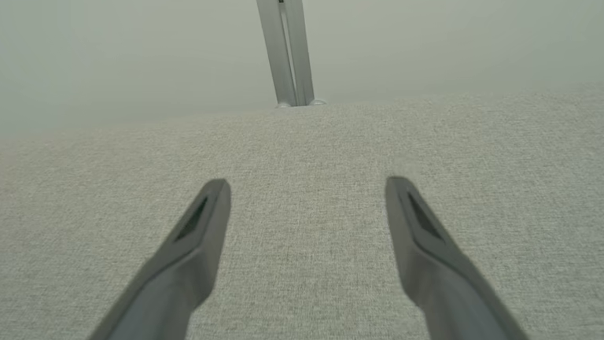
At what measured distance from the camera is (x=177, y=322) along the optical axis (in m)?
0.074

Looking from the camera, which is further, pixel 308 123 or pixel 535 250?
pixel 308 123

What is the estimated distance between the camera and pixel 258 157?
34.4 cm

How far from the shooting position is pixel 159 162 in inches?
14.24

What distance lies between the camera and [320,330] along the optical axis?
201mm

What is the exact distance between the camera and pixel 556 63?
65.6cm

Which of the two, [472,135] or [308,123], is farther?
[308,123]

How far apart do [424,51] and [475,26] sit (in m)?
0.088

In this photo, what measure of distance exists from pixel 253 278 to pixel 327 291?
1.78 inches

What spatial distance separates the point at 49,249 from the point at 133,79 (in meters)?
0.565

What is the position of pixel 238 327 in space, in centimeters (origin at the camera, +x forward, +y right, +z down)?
(20.9, -3.4, 8.4)

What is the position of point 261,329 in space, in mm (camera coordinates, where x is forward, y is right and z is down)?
(206, -21, 84)

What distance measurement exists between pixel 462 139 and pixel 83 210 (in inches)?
12.58

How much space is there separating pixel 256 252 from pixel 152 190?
0.417 ft

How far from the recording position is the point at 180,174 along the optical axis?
0.338 meters

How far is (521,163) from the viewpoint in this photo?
29.3cm

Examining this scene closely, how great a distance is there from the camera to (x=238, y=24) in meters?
0.682

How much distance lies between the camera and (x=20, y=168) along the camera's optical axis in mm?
400

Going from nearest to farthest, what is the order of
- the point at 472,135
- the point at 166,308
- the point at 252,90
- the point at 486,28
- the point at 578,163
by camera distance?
1. the point at 166,308
2. the point at 578,163
3. the point at 472,135
4. the point at 486,28
5. the point at 252,90

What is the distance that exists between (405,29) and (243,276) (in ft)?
1.833

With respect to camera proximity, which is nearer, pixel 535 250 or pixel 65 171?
pixel 535 250

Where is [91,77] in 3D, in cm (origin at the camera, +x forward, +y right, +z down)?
(77.5, -43.1, -18.9)

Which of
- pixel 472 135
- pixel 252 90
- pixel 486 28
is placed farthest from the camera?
pixel 252 90
